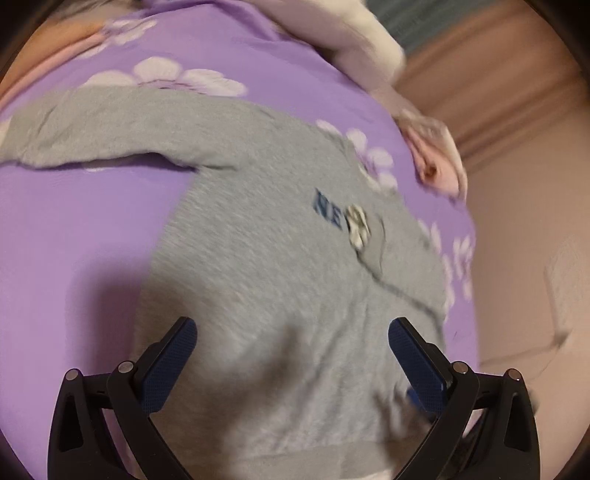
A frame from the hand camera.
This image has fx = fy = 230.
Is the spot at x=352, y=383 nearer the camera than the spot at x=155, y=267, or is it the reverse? the spot at x=155, y=267
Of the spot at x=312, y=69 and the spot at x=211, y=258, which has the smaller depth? the spot at x=211, y=258
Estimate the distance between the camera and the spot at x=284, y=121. roughly 29.2 cm
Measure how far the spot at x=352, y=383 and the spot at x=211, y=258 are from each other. roughly 16.7 cm
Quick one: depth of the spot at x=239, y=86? roughly 26.9 cm
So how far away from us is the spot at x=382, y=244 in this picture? roughly 32.0 cm
